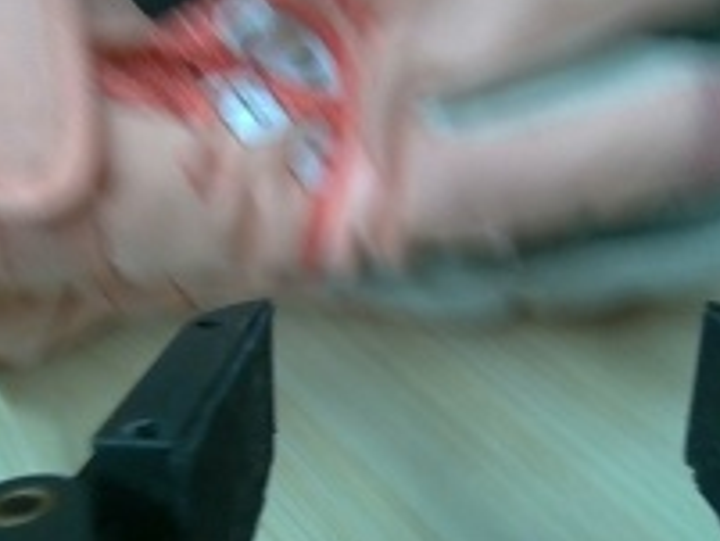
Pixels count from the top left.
- less depth (the point at x=291, y=363 vs the glove at x=188, y=120): glove at x=188, y=120
- the point at x=417, y=503 depth estimate (cm): 15.2
- camera depth of the point at x=642, y=256 (cm): 15.2
